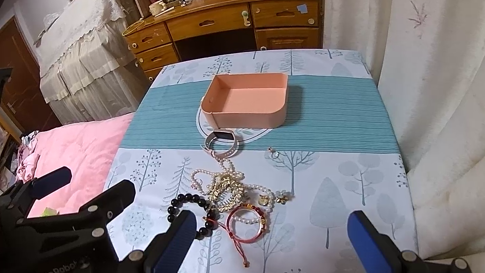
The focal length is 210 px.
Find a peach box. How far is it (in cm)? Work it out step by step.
Position in the image: (236, 101)
Endpoints: (201, 101), (286, 100)
Apparent size = √((286 - 201)² + (101 - 100)²) = 85 px
Physical size ≈ 18.5 cm
Depth = focal length · physical size / apparent size = 210 · 18.5 / 85 = 45.7 cm
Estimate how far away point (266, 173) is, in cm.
35.9
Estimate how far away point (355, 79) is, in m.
0.471
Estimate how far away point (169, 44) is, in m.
0.992
